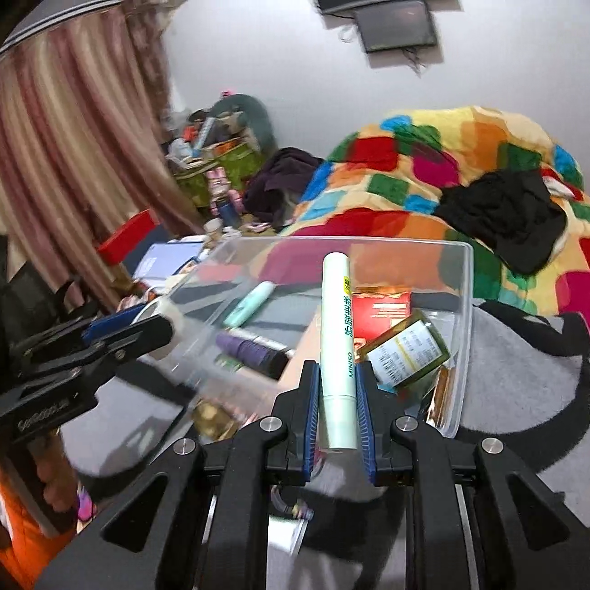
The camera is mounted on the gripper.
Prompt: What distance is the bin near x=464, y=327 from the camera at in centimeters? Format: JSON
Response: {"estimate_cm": 14.3}

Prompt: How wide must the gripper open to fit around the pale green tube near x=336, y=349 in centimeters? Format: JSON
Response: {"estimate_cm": 1.5}

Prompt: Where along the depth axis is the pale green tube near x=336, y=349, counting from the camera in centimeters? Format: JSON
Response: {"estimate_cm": 12.0}

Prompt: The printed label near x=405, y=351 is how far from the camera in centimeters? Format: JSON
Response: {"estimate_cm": 16.9}

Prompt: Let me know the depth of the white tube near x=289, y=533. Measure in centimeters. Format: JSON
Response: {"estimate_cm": 12.4}

